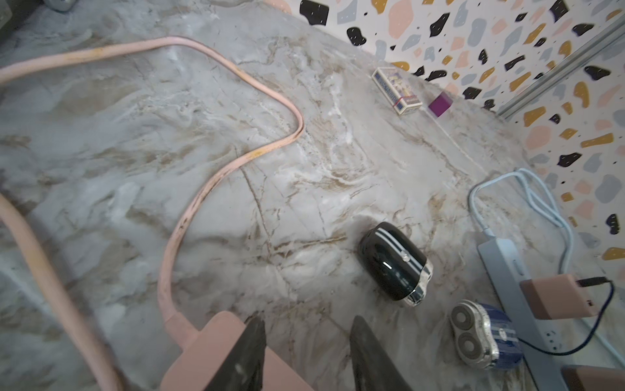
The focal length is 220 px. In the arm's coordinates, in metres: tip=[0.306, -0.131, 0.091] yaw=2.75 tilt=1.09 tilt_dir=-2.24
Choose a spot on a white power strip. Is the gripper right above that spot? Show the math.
White power strip: pixel (506, 269)
Where the gripper would land: (258, 335)
Error right in the image ≈ 0.306 m
Error up in the image ≈ 0.071 m
Image right, in the arm's axes = (cos(yaw), sin(yaw)) = (cos(2.75), sin(2.75)) = (-0.924, 0.382)
Image up, in the arm's axes = (-sin(yaw), cos(yaw)) = (-0.382, -0.924)
Move = error right × image right + error up × image up = 0.306 × (-0.924, 0.382) + 0.071 × (-0.382, -0.924) = (-0.310, 0.051) m
Goal = tip + move = (0.306, -0.131) + (-0.310, 0.051) = (-0.004, -0.080) m
Length of the move = √((-0.310)² + 0.051²) = 0.314 m
Lined up (within 0.02 m)? 0.314 ≥ 0.02, so no
